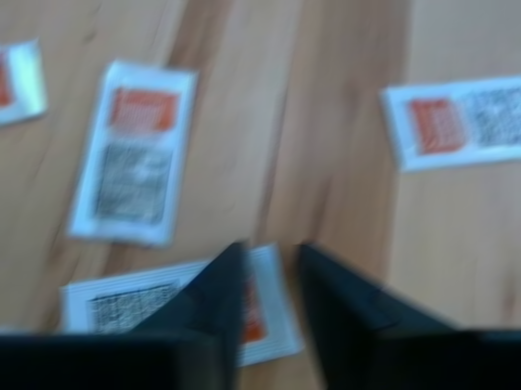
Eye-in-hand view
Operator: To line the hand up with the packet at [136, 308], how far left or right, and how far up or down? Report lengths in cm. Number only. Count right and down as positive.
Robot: [-4.1, +1.2]
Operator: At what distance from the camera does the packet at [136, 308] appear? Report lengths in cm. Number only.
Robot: 10.5
